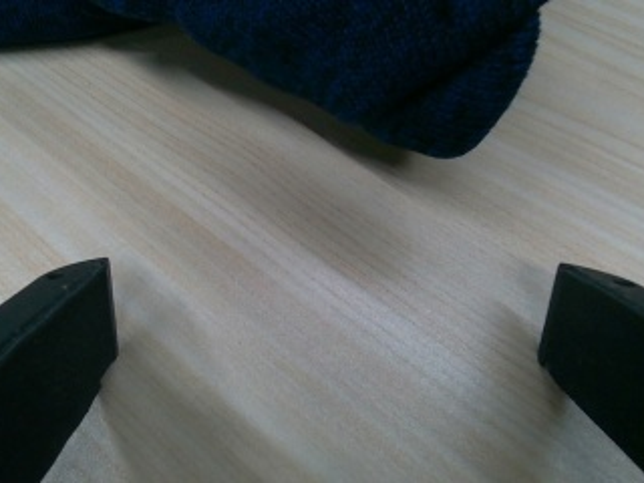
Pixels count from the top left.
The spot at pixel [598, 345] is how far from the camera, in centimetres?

7.9 centimetres

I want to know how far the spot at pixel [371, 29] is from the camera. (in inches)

4.1 inches

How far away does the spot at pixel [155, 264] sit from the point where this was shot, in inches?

4.2 inches

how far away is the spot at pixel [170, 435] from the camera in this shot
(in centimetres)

9.0 centimetres

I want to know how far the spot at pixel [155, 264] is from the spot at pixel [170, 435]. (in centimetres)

4.0 centimetres

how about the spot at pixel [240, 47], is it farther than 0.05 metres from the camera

yes

